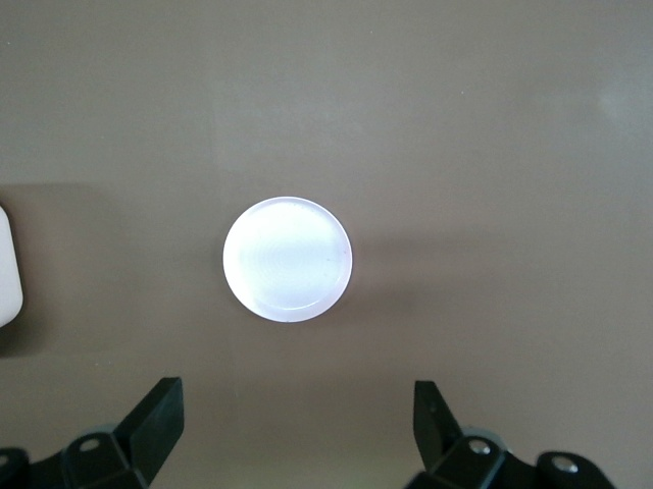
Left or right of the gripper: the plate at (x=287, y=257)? left
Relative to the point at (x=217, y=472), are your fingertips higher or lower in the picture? higher
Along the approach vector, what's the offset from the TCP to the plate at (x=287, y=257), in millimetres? 422 millimetres
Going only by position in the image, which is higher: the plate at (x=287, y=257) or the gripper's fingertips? the plate at (x=287, y=257)
